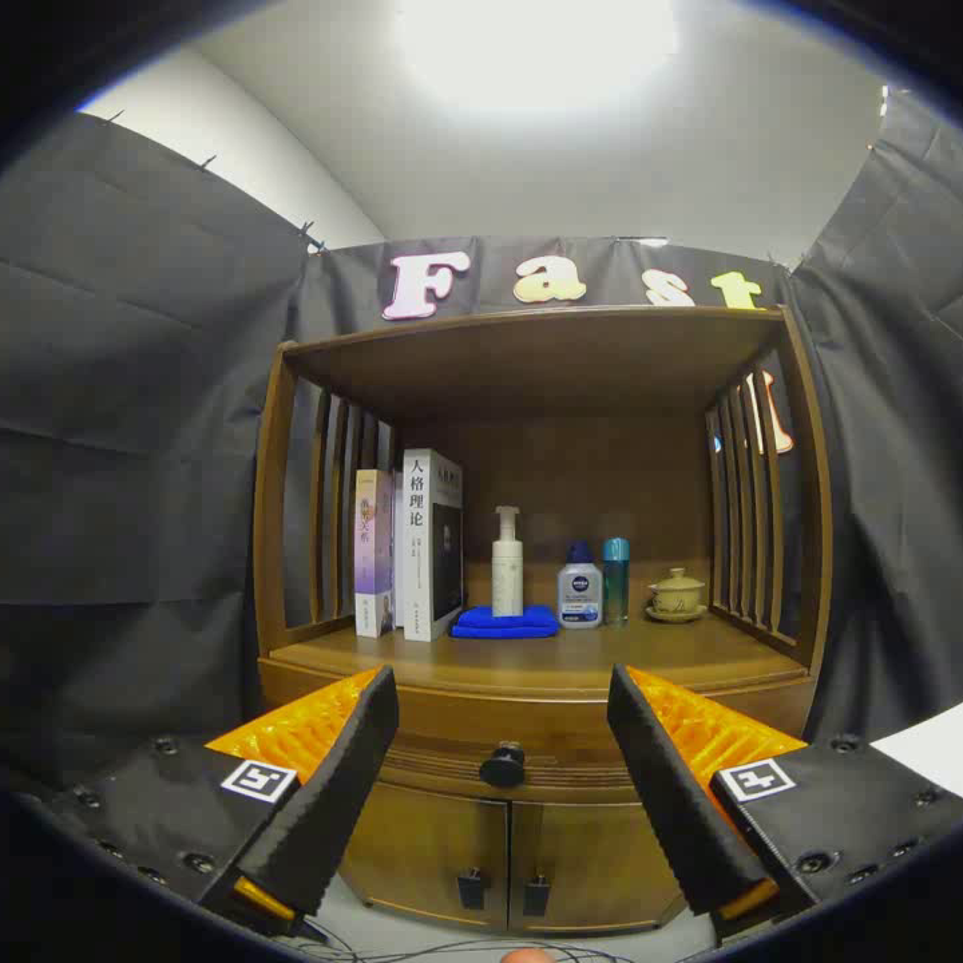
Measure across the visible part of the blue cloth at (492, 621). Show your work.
Real size ≈ 12.4 cm
Opposite edges: (456, 621), (555, 621)
Size in the image = 555 − 456 = 99 px
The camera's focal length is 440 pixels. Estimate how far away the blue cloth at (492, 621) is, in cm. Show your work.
Depth = focal length × real size ÷ size in the image = 440 × 12.4 ÷ 99 = 55.1 cm
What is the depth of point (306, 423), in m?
1.019
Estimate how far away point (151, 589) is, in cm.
65.9
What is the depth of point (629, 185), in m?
1.806
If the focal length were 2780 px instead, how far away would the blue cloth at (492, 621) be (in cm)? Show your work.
Depth = focal length × real size ÷ size in the image = 2780 × 12.4 ÷ 99 = 348.2 cm
